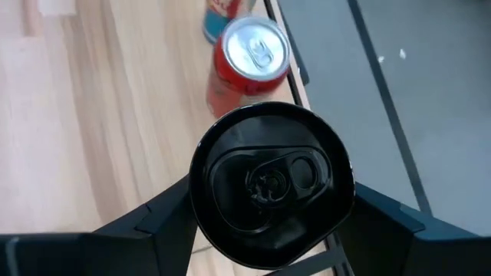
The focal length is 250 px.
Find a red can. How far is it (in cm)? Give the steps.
Position in the image: (251, 50)
Endpoints: (211, 63), (286, 74)
Span in the image = √((286 − 211)² + (74 − 63)²) = 76 px
Real span ≈ 6.1 cm
Distance from the camera = focal length × real span / span in the image = 250 × 6.1 / 76 = 20.1 cm
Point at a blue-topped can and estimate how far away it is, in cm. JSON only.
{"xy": [222, 14], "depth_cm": 25.4}
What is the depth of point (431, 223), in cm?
6.3
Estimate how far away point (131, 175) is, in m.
0.32
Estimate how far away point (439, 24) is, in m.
1.65
